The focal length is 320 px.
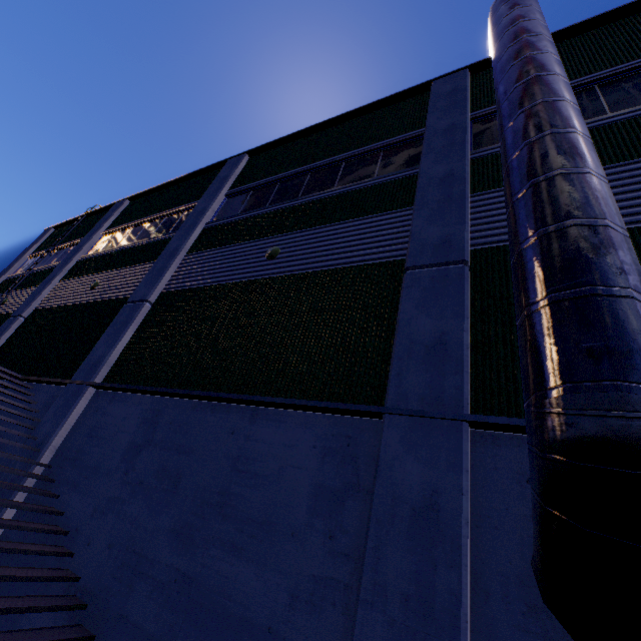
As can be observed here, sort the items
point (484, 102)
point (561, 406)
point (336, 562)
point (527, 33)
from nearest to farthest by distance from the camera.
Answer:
point (561, 406) < point (336, 562) < point (527, 33) < point (484, 102)

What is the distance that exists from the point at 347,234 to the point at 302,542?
559 cm

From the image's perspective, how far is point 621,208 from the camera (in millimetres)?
4602

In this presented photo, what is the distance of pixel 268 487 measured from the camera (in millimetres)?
4359

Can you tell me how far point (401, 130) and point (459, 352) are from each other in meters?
7.31

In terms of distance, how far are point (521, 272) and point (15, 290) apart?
21.2 meters

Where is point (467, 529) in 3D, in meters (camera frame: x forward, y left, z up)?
(3.09, -1.41, -2.01)

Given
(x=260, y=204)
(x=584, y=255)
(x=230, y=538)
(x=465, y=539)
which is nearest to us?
(x=584, y=255)

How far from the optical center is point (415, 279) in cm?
516

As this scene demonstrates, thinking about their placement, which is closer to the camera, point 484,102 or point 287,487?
point 287,487

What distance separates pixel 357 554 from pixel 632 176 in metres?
6.53

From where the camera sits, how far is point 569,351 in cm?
241

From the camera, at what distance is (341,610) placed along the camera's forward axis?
3.27 m

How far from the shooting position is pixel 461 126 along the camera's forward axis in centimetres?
725

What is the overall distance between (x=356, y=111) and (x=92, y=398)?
36.7 ft

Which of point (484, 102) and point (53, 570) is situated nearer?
point (53, 570)

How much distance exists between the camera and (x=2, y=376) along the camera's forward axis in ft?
27.7

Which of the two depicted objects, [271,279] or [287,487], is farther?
[271,279]

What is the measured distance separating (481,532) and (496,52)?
8146 mm

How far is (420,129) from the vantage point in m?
8.39

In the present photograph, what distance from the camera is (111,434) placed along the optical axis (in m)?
6.39

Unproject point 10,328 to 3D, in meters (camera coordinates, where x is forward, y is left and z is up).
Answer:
(12.30, 11.90, -0.29)

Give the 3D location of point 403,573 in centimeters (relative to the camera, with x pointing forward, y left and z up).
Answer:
(306, -79, -242)
